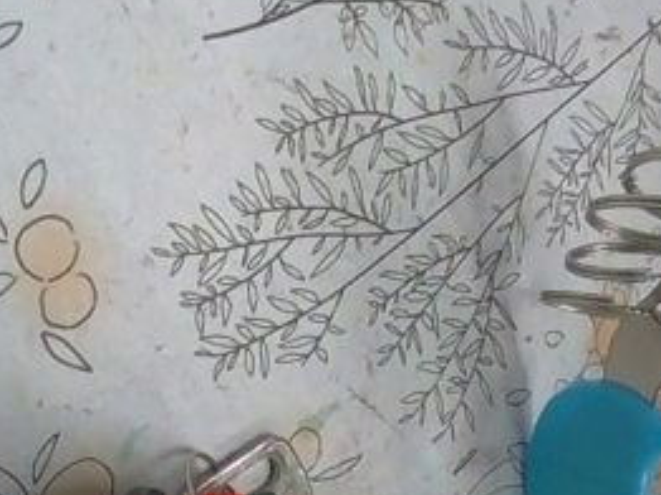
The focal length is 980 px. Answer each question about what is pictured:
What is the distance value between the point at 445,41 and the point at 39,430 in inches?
3.95

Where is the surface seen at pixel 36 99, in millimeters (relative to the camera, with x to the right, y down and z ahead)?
(-40, -20, 132)

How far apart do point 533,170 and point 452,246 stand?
2.7cm

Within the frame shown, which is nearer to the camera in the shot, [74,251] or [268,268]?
[74,251]

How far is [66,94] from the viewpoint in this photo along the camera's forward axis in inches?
5.31

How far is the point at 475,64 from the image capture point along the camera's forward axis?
18.9 cm

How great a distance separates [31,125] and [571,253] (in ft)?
0.394

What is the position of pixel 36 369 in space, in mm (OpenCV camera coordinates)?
(-41, 17, 132)

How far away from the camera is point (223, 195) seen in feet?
0.500

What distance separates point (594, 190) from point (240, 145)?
0.092 meters

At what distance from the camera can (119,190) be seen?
0.141 metres

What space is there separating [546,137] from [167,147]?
8.8 centimetres

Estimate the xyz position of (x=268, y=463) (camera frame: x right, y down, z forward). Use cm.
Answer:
(-1.0, 3.6, 16.0)

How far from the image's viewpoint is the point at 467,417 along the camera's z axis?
0.192 metres

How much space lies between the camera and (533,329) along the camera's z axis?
8.06 inches

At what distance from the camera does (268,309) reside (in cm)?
15.9

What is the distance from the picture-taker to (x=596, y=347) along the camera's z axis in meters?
0.219

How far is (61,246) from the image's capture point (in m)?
0.135

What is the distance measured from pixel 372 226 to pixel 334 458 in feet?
0.134
